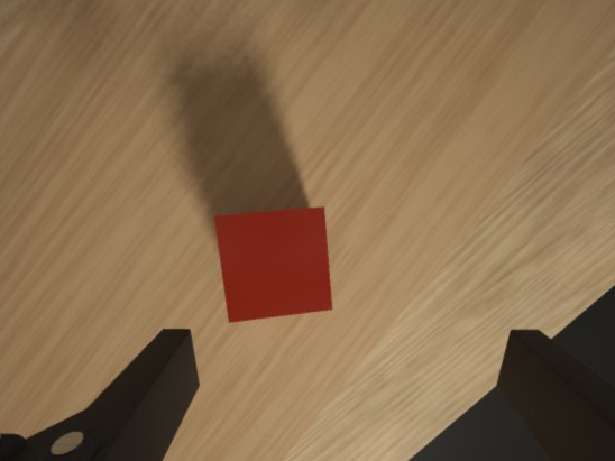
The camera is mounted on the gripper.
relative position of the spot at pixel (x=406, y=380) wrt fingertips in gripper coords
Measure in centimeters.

Head 4.8 centimetres to the right, 7.6 centimetres down and 7.8 centimetres forward.

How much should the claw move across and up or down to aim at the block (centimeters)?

Shift it 2.8 centimetres to the left and 1.7 centimetres up.

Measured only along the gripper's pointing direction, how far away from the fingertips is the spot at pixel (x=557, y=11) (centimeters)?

Looks like 13.3 centimetres.

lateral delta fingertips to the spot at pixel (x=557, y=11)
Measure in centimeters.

Around 12.4 centimetres to the right.

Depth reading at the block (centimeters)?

Depth: 12.9 centimetres.

